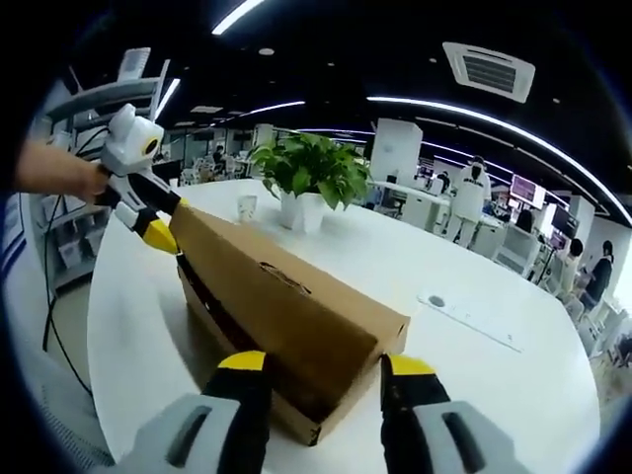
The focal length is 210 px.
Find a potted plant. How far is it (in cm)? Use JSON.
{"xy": [317, 172], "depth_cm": 54.4}
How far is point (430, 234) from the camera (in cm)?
89.0
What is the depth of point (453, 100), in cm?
242.4
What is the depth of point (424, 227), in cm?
292.3
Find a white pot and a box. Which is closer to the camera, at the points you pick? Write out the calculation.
White pot: pixel (303, 211), depth: about 61.6 cm
Box: pixel (260, 298), depth: about 11.6 cm
Depths: 11.6 < 61.6
Closer to the camera: box
